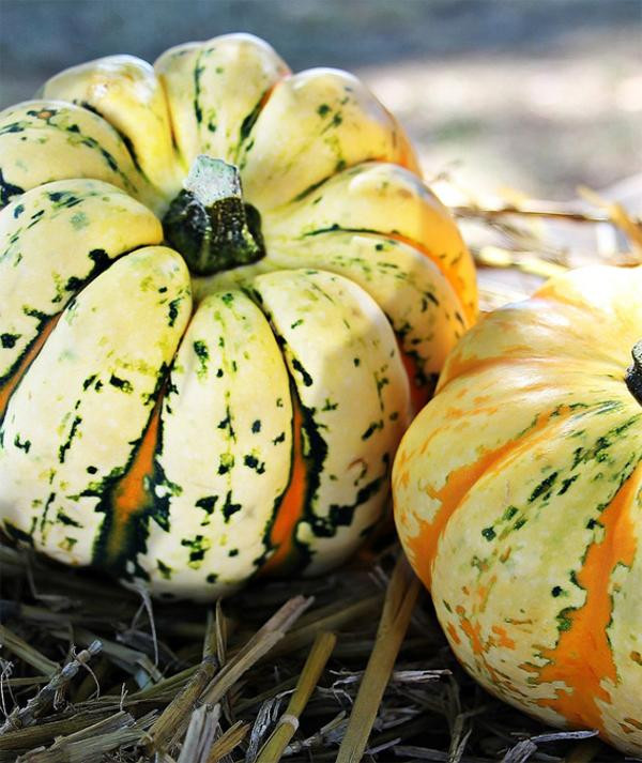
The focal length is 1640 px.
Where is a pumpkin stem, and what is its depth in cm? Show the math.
Position in the image: (213, 219)
Opposite edges: (200, 155), (224, 269)
Size in pixels = sqrt((224 - 200)**2 + (269 - 155)**2) = 116 px
Physical size ~ 3.1 cm
Distance = focal length * physical size / size in pixels = 1640 * 3.1 / 116 = 43.8 cm
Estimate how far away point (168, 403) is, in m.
0.407
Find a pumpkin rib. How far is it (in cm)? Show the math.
Position in the image: (326, 411)
Opposite edges: (324, 272), (346, 552)
Size in pixels = sqrt((346 - 324)**2 + (552 - 272)**2) = 281 px
Physical size ~ 7.3 cm
Distance = focal length * physical size / size in pixels = 1640 * 7.3 / 281 = 42.6 cm
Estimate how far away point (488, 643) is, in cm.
38.7
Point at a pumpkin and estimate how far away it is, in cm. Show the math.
Position in the image: (538, 502)
Opposite edges: (538, 292), (547, 720)
Size in pixels = sqrt((547 - 538)**2 + (720 - 292)**2) = 428 px
Physical size ~ 10.1 cm
Distance = focal length * physical size / size in pixels = 1640 * 10.1 / 428 = 38.7 cm
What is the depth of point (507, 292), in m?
0.577
